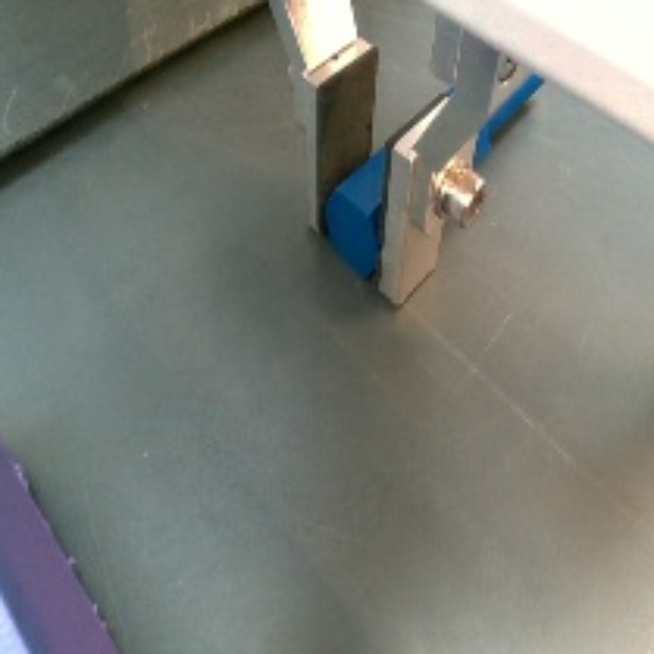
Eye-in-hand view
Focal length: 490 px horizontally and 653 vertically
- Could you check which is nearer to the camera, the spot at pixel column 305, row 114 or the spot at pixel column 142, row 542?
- the spot at pixel column 142, row 542
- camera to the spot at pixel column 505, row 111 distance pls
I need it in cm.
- 17.1 centimetres
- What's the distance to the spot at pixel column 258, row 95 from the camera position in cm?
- 18.8 centimetres
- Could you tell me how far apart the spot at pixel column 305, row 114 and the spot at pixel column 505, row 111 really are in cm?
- 7.4 centimetres
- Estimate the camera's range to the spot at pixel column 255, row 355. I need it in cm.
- 13.4 centimetres
